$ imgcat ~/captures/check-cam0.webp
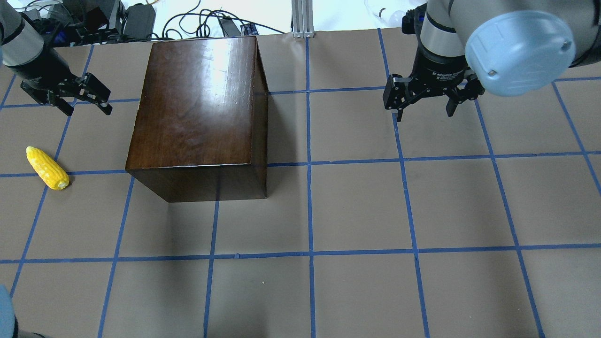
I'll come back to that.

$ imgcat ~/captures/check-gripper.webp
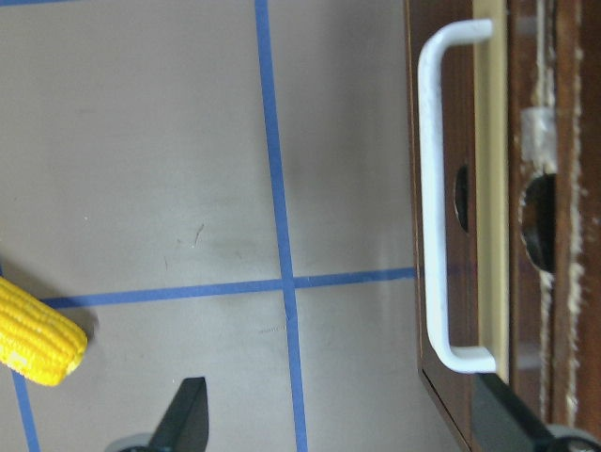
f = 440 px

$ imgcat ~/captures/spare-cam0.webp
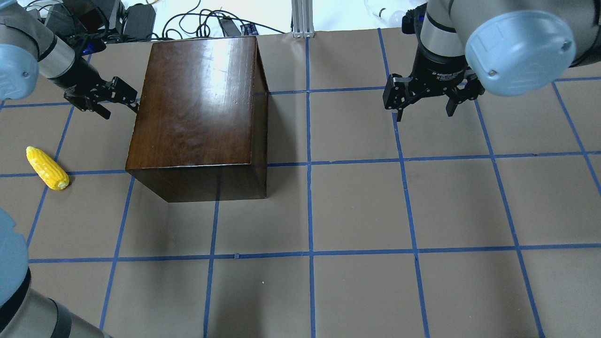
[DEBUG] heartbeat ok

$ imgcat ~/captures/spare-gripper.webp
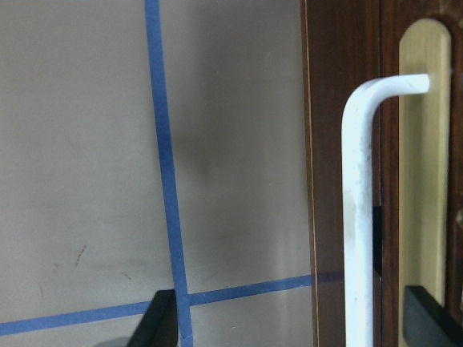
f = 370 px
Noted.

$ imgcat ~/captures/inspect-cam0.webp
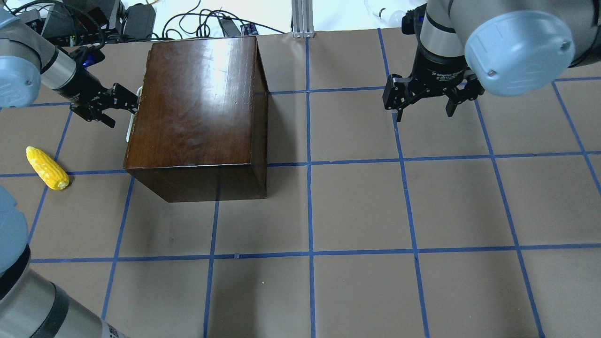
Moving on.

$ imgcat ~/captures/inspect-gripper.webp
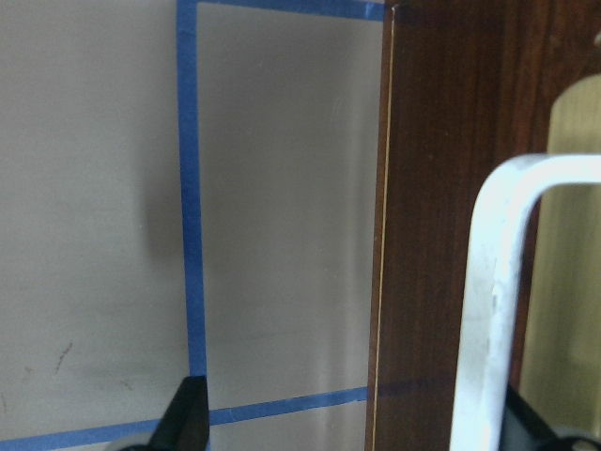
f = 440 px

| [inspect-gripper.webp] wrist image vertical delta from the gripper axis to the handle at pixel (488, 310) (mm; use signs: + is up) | 35 |
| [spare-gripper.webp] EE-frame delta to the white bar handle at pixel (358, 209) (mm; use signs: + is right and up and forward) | 26, 41, -12 |
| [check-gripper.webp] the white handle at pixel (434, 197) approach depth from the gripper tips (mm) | 53 |
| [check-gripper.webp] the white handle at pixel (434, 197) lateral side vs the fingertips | right |
